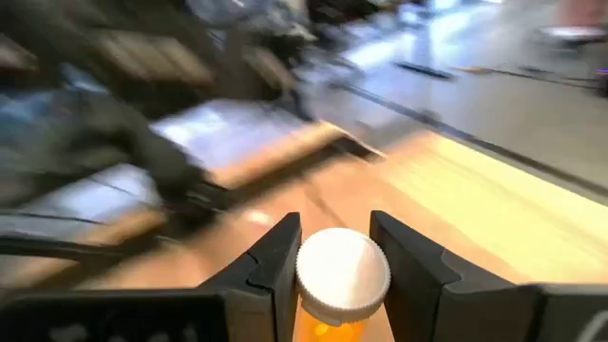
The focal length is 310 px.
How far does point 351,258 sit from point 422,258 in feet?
0.064

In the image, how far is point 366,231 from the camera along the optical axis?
0.315 m

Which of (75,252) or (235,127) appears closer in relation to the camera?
(75,252)

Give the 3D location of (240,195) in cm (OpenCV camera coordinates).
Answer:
(-14.3, 5.0, 64.0)

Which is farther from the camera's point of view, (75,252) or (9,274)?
(9,274)

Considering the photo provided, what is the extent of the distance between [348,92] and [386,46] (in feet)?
4.080

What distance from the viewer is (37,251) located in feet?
1.543

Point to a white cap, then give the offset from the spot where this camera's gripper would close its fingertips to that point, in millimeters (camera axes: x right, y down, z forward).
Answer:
(342, 274), offset (-2, 8, -30)

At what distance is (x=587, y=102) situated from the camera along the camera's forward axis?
207.9cm

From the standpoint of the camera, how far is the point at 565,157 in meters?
1.719

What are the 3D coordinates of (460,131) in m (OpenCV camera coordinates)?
(1.044, -0.275, 2.136)

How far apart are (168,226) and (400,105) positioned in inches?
93.07

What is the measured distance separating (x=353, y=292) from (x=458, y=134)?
2294 mm

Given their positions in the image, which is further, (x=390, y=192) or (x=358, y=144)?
(x=358, y=144)

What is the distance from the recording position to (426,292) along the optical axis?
65 mm

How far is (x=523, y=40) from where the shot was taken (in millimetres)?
3125

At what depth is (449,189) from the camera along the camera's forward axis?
1.104 ft

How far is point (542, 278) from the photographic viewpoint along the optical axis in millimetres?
238
